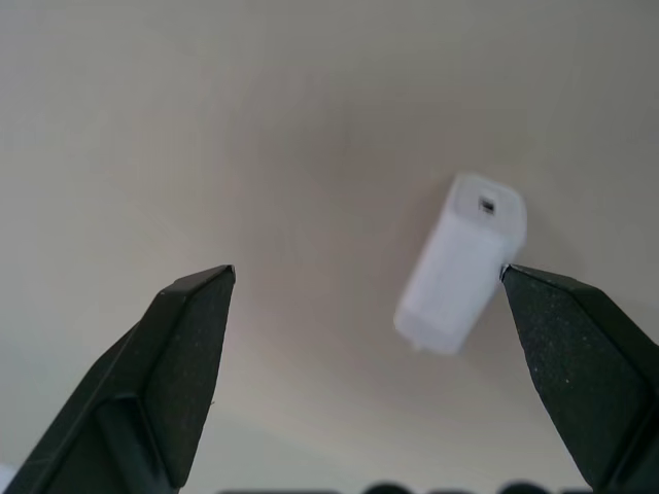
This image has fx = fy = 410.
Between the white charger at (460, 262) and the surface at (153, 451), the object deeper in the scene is the white charger at (460, 262).
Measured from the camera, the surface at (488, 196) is 11.8 centimetres away.
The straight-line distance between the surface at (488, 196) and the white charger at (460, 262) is 2.3 centimetres.
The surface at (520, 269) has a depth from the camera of 9.7 centimetres.
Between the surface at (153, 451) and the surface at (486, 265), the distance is 8.8 centimetres.
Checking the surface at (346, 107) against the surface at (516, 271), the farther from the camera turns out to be the surface at (346, 107).
